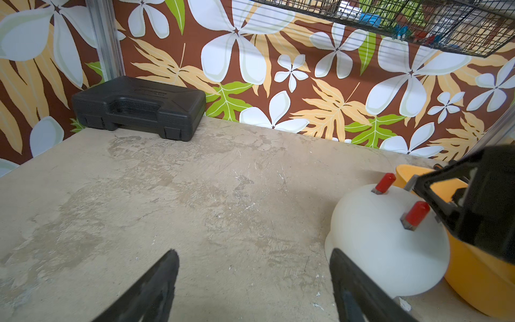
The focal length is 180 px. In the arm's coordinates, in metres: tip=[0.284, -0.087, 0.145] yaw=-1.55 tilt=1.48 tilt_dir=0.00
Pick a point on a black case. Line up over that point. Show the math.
Black case: at (139, 106)
Spot straight below the gripper: below the picture
Error right in the picture ≈ -0.237 m
Error up in the picture ≈ 0.329 m
Picture right, in the arm's axes = (cos(yaw), sin(yaw)) = (cos(-1.55), sin(-1.55)) = (0.021, -1.000)
Picture up, in the arm's axes = (-sin(yaw), cos(yaw)) = (1.000, 0.021)
Move = error right × picture right + error up × picture up = -0.237 × (0.021, -1.000) + 0.329 × (1.000, 0.021) = (0.324, 0.244) m
New position = tip + move = (0.284, -0.087) + (0.324, 0.244) = (0.608, 0.157) m
Distance to move = √(0.324² + 0.244²) = 0.406 m
Lined up before moving (within 0.02 m)? 0.406 ≥ 0.02, so no
